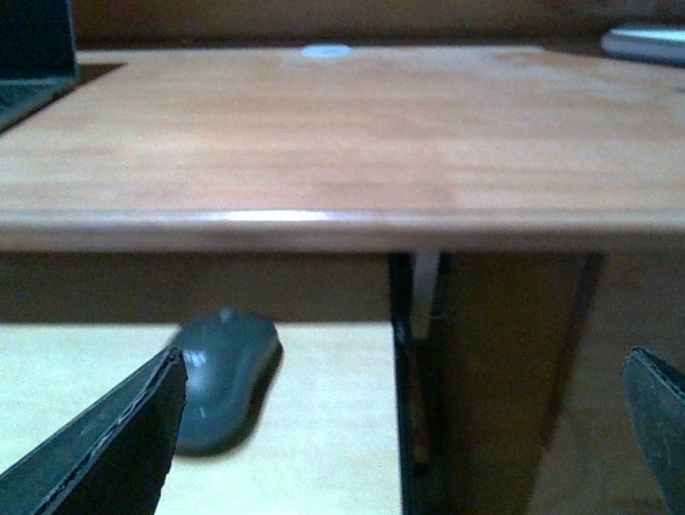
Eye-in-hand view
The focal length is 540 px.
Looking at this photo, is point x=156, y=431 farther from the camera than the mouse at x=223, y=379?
No.

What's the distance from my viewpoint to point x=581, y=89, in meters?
Approximately 0.491 meters.

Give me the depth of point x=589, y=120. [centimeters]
Approximately 41.7 centimeters.

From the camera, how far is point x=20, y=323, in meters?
Approximately 0.358 meters.

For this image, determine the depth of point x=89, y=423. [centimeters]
Approximately 7.8 centimeters.

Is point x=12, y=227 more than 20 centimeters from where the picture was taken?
Yes.

